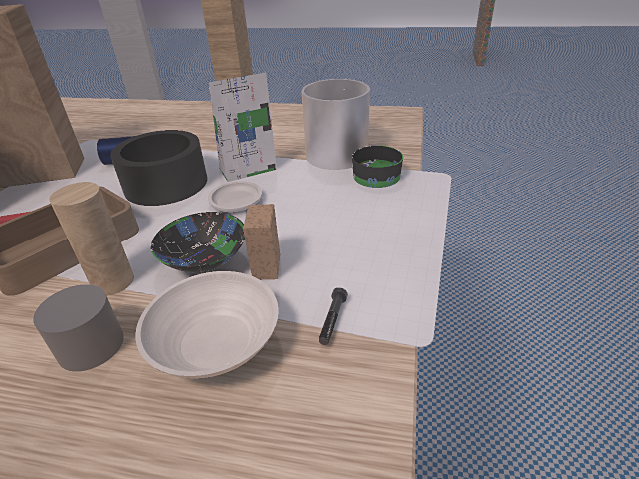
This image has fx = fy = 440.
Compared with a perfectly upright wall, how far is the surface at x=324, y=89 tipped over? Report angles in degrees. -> 0
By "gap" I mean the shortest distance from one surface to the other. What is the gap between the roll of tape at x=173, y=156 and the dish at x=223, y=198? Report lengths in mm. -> 25
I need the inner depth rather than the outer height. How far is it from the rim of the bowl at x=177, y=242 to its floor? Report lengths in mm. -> 22
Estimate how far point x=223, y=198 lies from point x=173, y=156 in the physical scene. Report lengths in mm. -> 68
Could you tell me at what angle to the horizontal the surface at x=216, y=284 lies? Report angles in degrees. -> 55
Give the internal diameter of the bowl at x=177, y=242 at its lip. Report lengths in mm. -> 79
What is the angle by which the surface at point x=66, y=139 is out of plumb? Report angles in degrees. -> 0
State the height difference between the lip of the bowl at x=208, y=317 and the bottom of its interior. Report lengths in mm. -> 24
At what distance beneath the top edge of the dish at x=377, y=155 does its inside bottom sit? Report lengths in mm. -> 19
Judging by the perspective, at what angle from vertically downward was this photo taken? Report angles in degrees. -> 54
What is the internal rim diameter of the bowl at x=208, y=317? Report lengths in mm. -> 90
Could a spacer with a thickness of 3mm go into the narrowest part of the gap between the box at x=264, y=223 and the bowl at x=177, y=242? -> Yes
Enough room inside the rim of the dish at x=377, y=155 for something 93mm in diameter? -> No
